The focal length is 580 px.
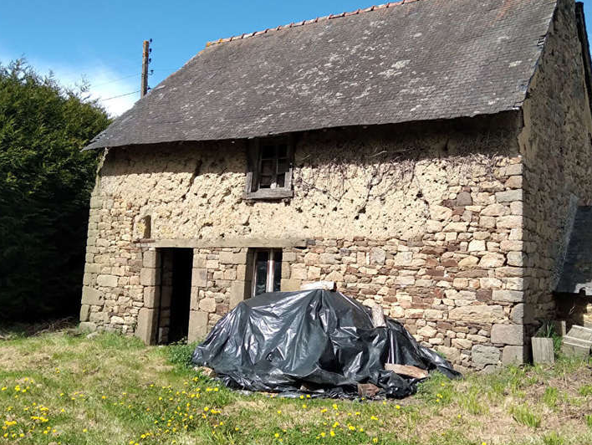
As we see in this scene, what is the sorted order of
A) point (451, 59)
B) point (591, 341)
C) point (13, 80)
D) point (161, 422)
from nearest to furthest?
point (161, 422), point (591, 341), point (451, 59), point (13, 80)

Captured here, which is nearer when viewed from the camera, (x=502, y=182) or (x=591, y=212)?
(x=502, y=182)

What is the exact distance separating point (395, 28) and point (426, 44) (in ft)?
4.45

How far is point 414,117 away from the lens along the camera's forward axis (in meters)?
8.52

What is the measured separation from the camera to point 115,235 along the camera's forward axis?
12.1 m

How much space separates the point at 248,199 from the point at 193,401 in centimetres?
439

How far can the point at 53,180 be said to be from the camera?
13.2 meters

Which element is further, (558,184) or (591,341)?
(558,184)

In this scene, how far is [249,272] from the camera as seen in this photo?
10.4 metres

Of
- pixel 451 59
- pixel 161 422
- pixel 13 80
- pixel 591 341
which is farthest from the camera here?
pixel 13 80

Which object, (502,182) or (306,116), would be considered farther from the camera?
(306,116)

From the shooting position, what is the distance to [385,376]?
7363 millimetres

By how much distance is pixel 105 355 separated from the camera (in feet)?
32.3

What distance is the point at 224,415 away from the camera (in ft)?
21.2

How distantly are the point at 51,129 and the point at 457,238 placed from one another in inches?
401

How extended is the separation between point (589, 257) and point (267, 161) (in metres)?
5.81

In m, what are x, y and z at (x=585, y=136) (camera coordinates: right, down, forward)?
(6.21, -1.84, 12.05)

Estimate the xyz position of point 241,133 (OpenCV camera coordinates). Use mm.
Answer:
(-958, -1575, 10230)

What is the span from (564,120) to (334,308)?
5.86 meters

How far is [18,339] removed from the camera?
1131 centimetres

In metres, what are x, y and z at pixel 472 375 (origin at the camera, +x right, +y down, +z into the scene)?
(2.43, 2.11, 7.97)

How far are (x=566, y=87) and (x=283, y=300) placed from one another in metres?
6.83

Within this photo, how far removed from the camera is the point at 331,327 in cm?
802
